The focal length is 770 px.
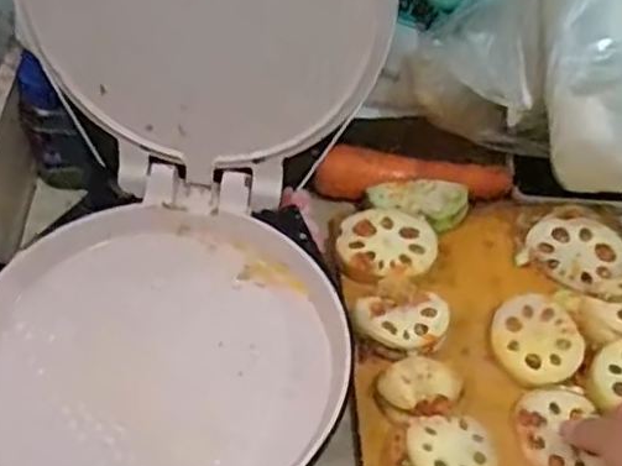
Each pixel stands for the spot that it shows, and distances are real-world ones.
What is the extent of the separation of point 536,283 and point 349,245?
0.16 m

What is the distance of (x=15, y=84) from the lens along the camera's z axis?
2.103ft

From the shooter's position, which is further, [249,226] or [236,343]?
[249,226]

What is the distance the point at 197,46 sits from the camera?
0.57 m

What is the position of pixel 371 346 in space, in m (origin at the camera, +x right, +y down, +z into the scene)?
(0.047, 0.088, 0.595)

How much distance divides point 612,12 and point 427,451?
33.8 centimetres

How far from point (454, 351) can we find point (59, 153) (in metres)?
0.38

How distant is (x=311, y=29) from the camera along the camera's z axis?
0.56m

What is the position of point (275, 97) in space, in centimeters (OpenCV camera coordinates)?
(-2.7, -10.3, 58.8)

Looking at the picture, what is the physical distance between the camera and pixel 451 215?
2.206ft

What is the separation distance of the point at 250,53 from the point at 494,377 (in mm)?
304

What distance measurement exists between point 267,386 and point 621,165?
0.30 m

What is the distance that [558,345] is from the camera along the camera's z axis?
0.58m

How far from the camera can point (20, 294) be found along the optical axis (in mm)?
576

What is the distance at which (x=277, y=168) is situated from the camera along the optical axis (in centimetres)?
63.4

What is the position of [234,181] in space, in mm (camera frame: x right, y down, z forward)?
(-63, -43, 635)

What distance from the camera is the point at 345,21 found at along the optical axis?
0.55 m

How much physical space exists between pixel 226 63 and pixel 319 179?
15.1cm

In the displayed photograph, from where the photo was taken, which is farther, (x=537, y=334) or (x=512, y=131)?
(x=512, y=131)

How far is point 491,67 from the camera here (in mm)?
582

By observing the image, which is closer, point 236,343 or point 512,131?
point 236,343
